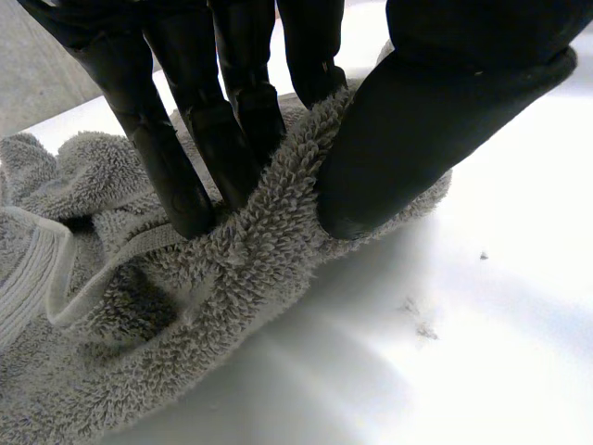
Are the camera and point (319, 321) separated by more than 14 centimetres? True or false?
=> true
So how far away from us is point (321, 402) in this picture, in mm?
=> It's 194 millimetres away.
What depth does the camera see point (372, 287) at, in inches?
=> About 9.2 inches from the camera.
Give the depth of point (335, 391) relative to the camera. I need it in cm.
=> Around 19.7 centimetres.
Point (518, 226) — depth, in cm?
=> Around 24.4 centimetres.
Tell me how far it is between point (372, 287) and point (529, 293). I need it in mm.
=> About 93 millimetres apart.
